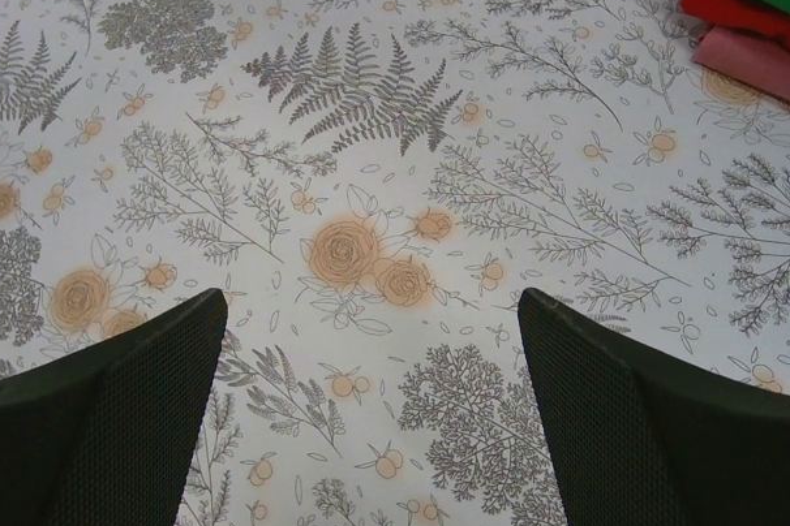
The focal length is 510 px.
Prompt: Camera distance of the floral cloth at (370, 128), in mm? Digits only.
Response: 336

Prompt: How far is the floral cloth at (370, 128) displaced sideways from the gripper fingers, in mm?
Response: left 3

